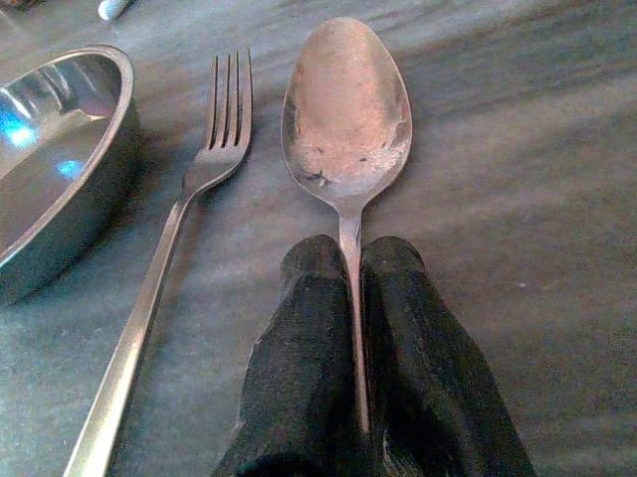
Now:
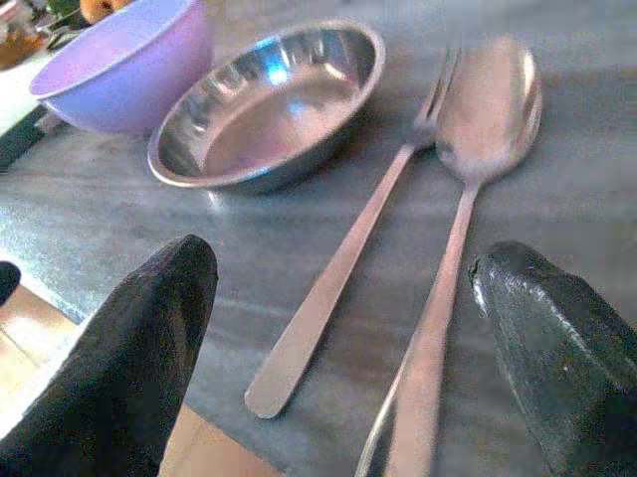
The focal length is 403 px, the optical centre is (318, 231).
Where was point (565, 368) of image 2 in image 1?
on the gripper
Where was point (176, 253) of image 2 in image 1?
on the gripper
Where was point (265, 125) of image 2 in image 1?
[16, 202]
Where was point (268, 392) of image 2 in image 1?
out of view
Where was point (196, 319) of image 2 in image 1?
on the gripper
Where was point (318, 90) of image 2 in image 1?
[79, 141]
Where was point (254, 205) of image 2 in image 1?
[6, 323]
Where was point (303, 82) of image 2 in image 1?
[57, 135]
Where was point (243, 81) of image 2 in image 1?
out of view
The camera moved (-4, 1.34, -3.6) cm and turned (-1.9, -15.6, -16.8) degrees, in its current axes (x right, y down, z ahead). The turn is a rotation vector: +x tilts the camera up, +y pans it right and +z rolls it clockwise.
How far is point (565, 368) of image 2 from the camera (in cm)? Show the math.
Match in image 1: it moves with the camera, so can't triangulate
Estimated depth ≈ 6.6 cm
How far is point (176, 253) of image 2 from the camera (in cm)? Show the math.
Match in image 1: it moves with the camera, so can't triangulate
Estimated depth ≈ 8.3 cm
